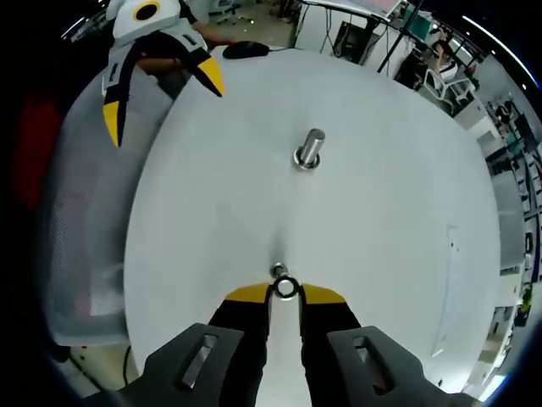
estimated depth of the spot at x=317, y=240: 0.21 meters
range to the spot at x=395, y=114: 0.30 meters
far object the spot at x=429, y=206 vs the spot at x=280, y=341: The spot at x=429, y=206
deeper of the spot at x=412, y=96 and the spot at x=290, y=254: The spot at x=412, y=96
